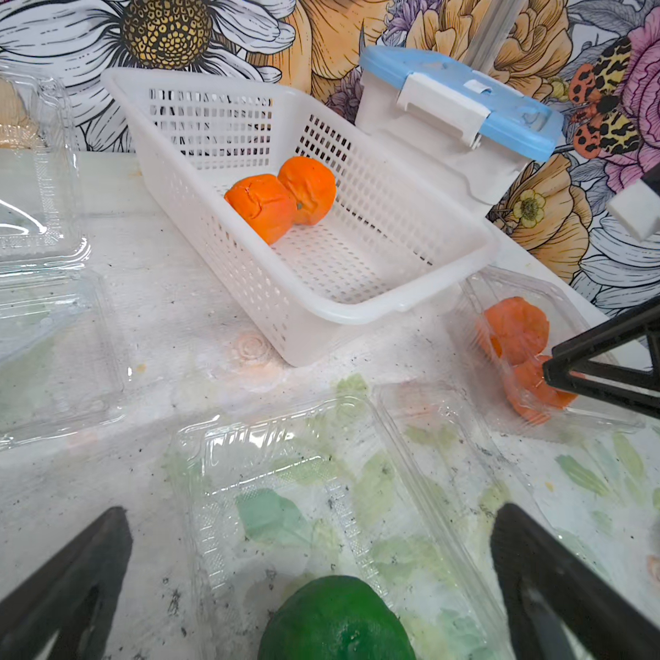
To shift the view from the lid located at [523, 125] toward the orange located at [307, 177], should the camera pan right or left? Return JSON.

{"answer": "left"}

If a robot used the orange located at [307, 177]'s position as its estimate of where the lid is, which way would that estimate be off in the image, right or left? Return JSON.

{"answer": "left"}

